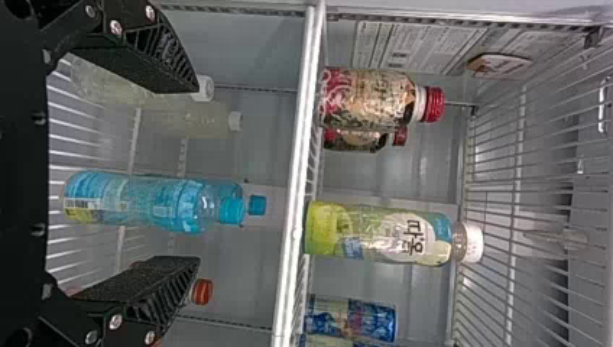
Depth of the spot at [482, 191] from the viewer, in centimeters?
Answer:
51.4 cm.
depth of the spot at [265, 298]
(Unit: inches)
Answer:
24.8 in.
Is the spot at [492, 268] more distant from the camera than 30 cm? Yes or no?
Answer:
Yes.
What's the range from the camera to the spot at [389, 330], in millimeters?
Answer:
424 mm.
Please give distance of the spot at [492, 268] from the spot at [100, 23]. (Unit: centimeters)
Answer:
59.1 cm.
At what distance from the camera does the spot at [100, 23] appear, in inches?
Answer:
4.3 in.
